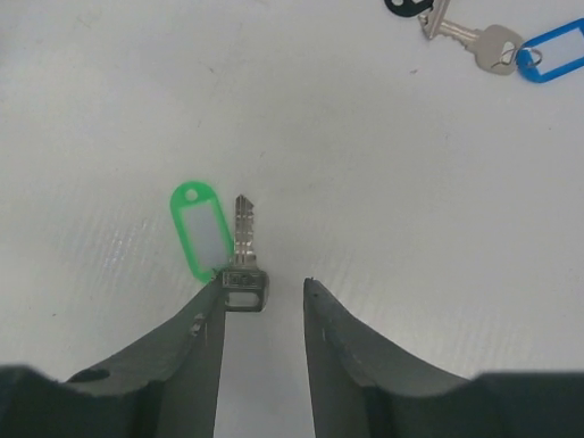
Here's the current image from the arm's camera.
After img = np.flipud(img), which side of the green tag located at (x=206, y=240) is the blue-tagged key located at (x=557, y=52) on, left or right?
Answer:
Right
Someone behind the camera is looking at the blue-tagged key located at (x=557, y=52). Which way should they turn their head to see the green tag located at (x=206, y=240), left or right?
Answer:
Left
